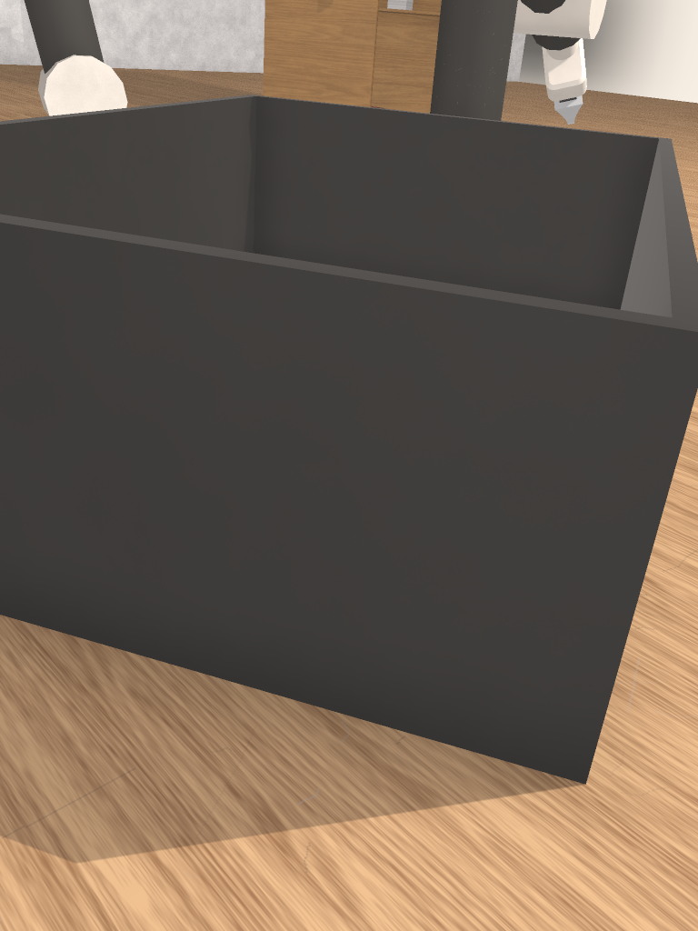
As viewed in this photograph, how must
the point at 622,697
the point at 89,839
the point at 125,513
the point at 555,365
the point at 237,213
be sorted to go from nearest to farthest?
1. the point at 555,365
2. the point at 89,839
3. the point at 125,513
4. the point at 622,697
5. the point at 237,213

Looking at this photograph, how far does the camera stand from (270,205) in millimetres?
867

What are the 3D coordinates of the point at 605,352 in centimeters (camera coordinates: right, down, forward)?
(7.2, -3.2, 23.8)

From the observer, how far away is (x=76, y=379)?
0.299m

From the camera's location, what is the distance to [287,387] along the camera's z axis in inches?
10.79

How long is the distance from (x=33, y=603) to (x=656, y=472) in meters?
0.254

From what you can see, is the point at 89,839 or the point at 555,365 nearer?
the point at 555,365

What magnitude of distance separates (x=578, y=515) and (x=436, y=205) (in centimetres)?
61.5

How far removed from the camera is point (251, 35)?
4.163 m

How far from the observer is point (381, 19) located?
2.121 meters

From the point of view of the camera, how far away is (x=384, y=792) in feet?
0.968

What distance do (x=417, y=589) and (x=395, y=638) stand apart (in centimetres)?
2.4

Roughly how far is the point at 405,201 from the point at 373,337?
23.95 inches

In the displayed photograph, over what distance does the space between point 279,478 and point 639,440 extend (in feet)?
0.387

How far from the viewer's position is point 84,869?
26.0 centimetres

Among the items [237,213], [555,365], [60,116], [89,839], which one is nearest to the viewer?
[555,365]

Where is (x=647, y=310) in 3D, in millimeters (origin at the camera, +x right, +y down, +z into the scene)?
(129, -67, 363)

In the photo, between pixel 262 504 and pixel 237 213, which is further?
pixel 237 213

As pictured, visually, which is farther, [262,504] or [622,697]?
[622,697]

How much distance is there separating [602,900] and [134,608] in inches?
7.79

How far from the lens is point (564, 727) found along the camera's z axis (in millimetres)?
297

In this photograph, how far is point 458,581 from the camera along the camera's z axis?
11.23 inches

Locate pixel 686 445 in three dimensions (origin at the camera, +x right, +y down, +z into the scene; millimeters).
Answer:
(230, -13, 575)
